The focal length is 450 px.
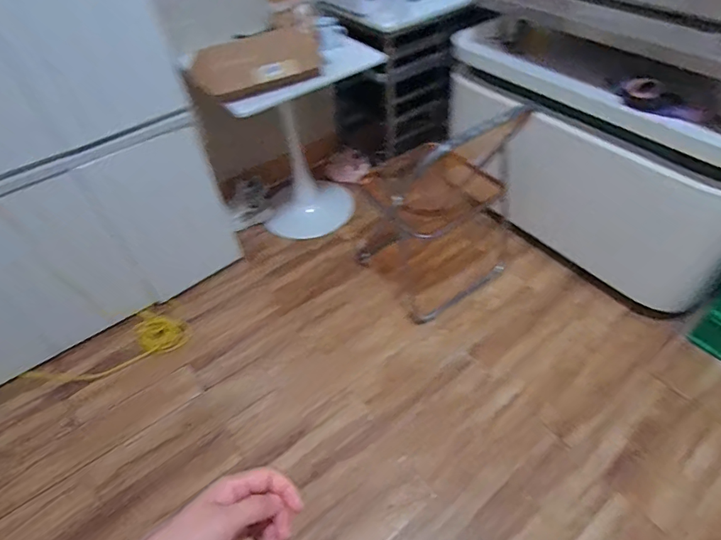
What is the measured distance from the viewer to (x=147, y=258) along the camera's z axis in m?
1.694

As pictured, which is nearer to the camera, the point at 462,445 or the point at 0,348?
the point at 462,445

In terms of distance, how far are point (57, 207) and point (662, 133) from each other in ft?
5.958

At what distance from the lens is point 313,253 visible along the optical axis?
1.951 m

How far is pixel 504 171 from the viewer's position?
156.1 centimetres

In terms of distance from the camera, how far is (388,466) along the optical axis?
1.327 meters

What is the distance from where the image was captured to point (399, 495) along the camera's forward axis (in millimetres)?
1269

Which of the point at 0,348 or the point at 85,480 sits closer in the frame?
the point at 85,480

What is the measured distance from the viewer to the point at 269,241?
6.548 feet

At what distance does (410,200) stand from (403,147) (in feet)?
1.360

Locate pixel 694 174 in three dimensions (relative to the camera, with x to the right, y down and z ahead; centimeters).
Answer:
(98.9, -28.4, 131.7)

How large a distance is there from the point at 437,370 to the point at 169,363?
0.938 metres

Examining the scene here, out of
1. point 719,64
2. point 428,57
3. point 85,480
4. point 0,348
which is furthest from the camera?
point 428,57

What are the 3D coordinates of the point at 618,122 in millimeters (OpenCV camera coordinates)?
(785, -448, 1355)

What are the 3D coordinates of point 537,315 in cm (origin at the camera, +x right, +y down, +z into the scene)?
(64.6, 16.5, 162.5)

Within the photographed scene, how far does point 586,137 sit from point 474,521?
46.87 inches

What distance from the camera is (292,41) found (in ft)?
4.483

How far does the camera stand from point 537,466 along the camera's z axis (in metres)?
1.286

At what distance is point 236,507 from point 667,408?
1.477 m

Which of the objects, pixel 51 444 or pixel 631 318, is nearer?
pixel 51 444

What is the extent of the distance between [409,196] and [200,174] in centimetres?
77.5

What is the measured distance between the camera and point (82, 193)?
4.575 ft

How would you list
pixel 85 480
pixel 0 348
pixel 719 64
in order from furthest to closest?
pixel 0 348 → pixel 85 480 → pixel 719 64
